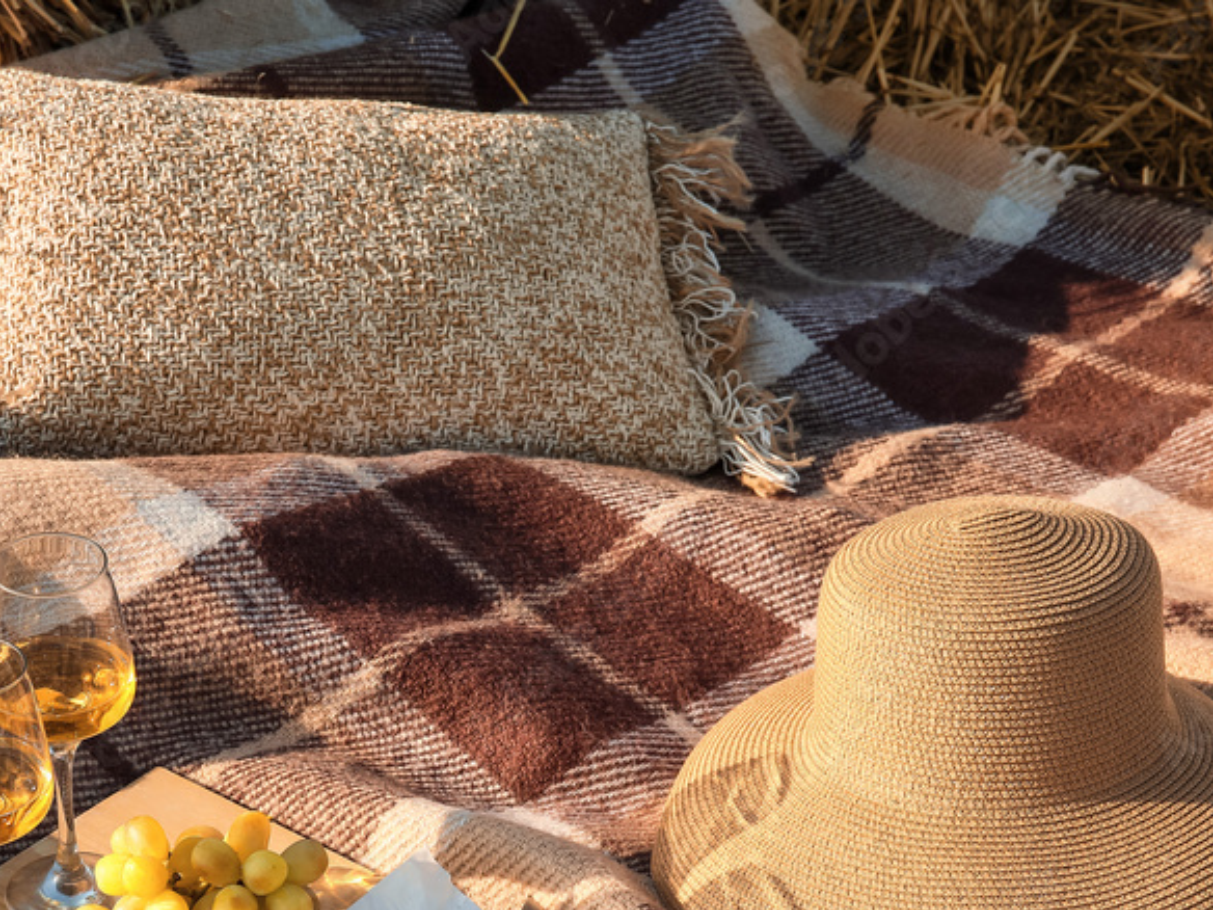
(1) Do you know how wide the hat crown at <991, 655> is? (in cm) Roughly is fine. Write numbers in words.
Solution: eighteen centimetres
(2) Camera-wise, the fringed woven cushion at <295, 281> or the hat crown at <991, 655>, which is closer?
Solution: the hat crown
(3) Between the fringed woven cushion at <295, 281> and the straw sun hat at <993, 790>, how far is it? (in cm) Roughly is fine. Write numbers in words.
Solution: sixty-four centimetres
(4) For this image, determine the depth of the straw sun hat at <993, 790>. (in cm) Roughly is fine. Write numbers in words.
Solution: one hundred fifty centimetres
